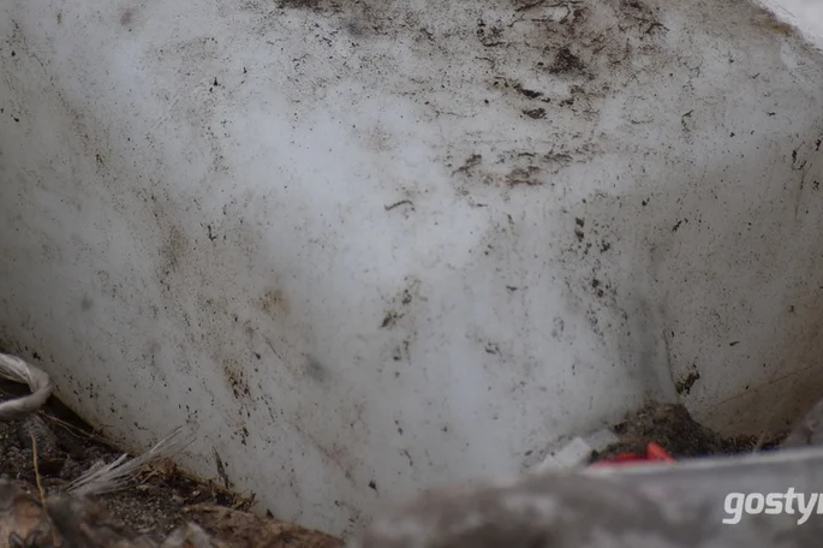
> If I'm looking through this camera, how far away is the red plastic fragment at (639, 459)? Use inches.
About 21.8 inches from the camera.
